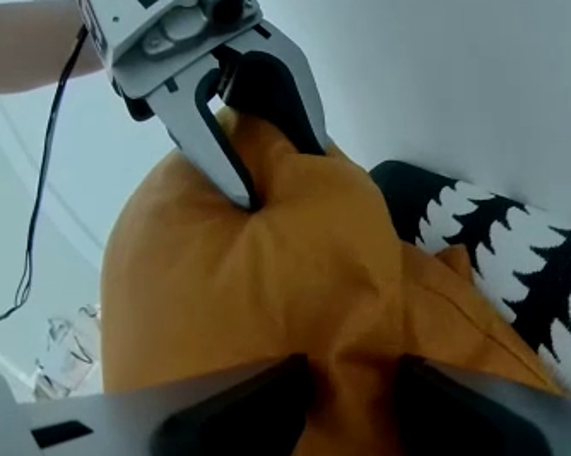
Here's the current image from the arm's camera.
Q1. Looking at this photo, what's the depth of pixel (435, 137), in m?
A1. 0.207 m

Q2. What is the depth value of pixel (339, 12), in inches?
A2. 9.1 in

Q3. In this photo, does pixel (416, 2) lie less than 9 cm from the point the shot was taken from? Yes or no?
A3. No

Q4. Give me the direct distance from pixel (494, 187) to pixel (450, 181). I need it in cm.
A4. 4.6 cm

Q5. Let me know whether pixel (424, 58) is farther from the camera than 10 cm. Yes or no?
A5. Yes

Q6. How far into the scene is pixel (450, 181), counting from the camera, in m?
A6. 0.200 m

